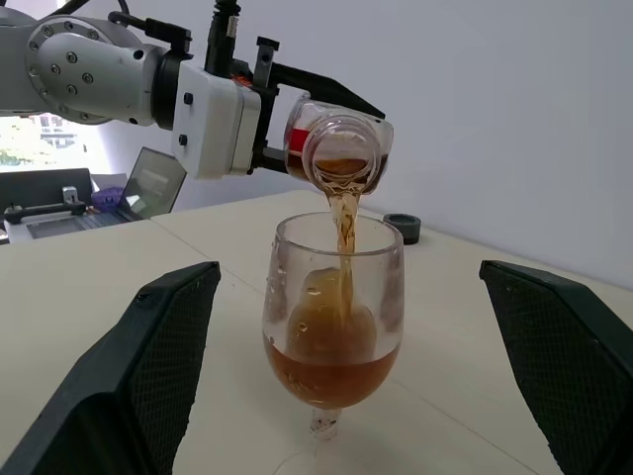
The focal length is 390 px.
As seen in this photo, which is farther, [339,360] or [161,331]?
[339,360]

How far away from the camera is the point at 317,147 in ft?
0.592

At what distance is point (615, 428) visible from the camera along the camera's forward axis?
0.060 meters

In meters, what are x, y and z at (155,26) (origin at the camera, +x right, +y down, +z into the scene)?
(-0.089, -0.120, 0.217)

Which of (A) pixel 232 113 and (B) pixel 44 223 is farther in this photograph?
(B) pixel 44 223

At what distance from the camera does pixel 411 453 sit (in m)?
0.253

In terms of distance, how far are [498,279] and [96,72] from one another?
227 millimetres

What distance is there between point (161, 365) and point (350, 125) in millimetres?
142

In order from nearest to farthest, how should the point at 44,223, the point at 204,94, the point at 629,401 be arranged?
1. the point at 629,401
2. the point at 204,94
3. the point at 44,223

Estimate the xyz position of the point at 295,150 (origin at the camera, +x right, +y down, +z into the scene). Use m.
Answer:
(-0.008, -0.044, 0.196)

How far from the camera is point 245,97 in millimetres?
186

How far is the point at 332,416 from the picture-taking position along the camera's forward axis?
241 millimetres

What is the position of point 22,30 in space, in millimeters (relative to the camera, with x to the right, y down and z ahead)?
(-157, -113, 208)

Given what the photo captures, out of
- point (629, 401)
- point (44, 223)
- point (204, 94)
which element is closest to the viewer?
point (629, 401)

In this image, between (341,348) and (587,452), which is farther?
(341,348)

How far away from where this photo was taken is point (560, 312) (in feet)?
0.235

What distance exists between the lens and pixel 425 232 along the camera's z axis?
682 millimetres

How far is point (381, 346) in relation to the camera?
0.183 metres

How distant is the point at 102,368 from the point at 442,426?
27.6cm

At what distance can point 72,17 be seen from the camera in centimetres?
21.2

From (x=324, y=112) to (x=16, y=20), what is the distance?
0.591 feet

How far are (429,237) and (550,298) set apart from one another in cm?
60.4

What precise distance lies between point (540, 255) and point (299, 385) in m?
0.526
